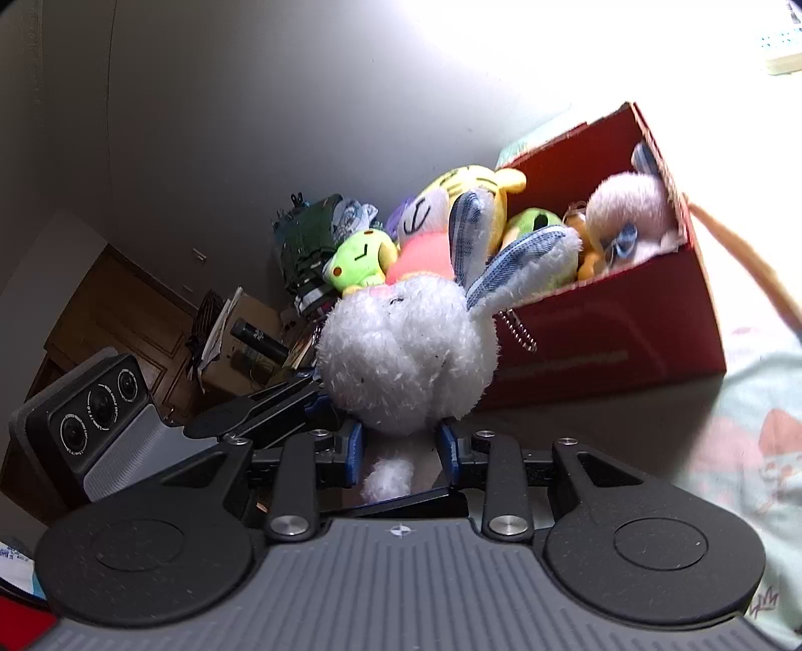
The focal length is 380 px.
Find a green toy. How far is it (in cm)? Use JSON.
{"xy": [360, 263], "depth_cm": 64.9}
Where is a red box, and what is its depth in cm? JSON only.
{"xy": [639, 326], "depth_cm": 19.3}
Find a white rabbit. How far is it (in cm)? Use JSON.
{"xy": [407, 353], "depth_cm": 12.1}
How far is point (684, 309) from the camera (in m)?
0.167
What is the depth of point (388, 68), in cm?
65.2
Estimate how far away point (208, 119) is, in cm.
89.9
